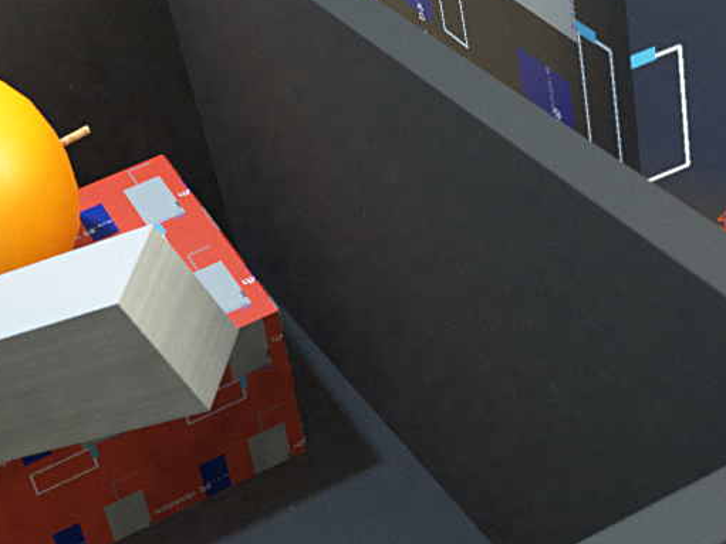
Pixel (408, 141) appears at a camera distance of 39 centimetres.
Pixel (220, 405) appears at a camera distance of 49 centimetres.
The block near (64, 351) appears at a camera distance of 39 centimetres.
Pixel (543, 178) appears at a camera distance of 33 centimetres.
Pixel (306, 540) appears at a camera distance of 48 centimetres.
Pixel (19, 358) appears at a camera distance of 40 centimetres.
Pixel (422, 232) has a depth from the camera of 41 centimetres.
